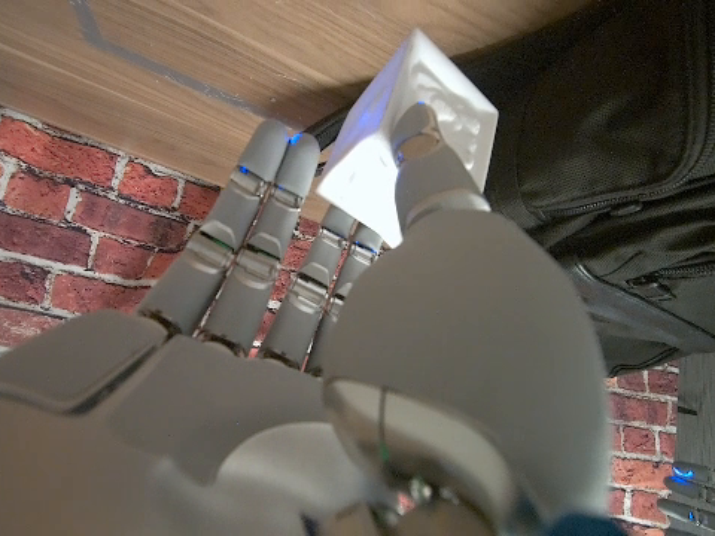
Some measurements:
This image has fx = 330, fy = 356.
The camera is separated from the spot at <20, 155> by 46.8 cm.
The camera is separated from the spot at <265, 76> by 32.3 cm.
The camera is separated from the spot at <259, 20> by 26.8 cm.
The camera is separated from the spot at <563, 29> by 24.0 cm.
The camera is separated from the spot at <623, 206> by 21.1 cm.
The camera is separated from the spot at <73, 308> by 50.0 cm.
